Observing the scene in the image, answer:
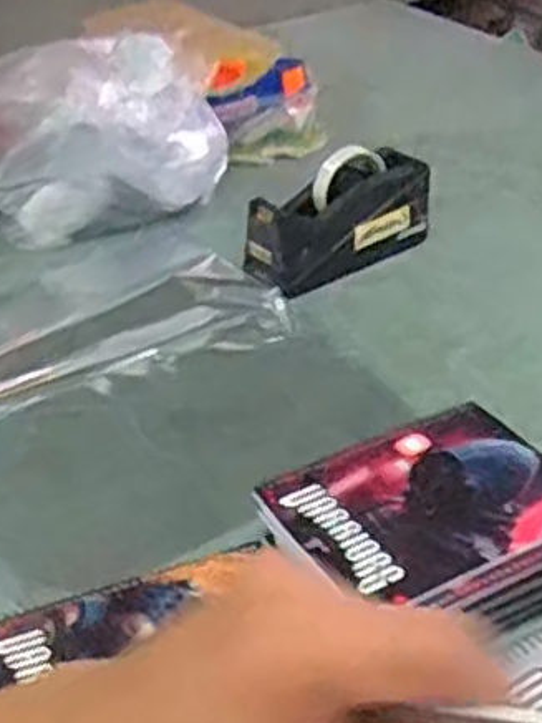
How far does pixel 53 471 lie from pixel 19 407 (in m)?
0.143

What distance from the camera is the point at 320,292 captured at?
3.537 feet

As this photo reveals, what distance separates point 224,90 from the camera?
1.403m

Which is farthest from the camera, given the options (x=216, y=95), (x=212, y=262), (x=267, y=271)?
(x=216, y=95)

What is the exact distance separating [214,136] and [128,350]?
36.4cm

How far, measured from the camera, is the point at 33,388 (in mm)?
971

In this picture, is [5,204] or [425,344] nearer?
[425,344]

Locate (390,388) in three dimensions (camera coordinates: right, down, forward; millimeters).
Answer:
(110, 25, 930)

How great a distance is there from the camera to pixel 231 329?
1.035 m

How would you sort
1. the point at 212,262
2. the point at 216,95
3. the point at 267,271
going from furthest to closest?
the point at 216,95 → the point at 212,262 → the point at 267,271

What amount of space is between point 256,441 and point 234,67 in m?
0.743

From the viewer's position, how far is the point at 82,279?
3.835ft

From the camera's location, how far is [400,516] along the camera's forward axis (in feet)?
2.310

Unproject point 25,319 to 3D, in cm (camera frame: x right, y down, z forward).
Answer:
(-27.6, -4.7, 111.9)

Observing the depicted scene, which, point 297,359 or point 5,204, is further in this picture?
point 5,204

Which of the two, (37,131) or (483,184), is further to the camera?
(483,184)

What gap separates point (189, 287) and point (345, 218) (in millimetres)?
185

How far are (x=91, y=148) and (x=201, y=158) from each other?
13.5cm

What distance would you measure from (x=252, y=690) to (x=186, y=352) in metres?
0.805

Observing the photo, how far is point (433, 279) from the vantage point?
3.517ft

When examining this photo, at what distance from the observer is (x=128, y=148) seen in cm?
115.0

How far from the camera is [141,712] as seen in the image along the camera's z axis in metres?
0.227

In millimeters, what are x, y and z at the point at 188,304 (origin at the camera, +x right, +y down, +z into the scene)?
(-88, -60, 1062)
